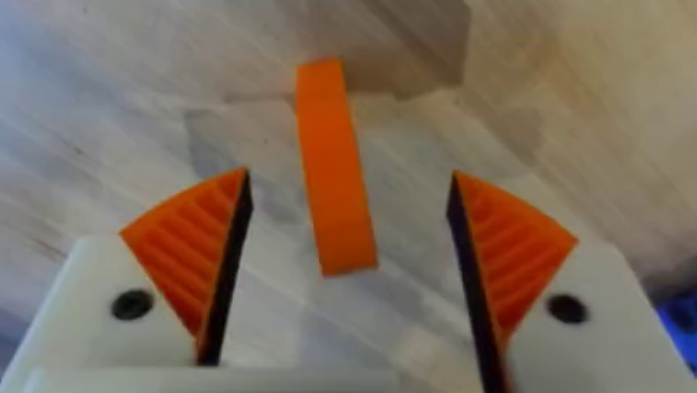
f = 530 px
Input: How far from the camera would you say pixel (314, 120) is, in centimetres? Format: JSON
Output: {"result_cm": 18.8}
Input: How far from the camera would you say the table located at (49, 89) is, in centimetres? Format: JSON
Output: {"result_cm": 22.1}
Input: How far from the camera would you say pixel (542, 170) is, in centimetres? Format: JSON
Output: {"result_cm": 26.7}
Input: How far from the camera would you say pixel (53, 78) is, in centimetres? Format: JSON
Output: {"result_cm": 21.9}
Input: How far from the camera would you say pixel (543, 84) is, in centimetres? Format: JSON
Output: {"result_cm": 23.8}
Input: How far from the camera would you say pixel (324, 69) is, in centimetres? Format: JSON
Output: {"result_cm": 21.6}
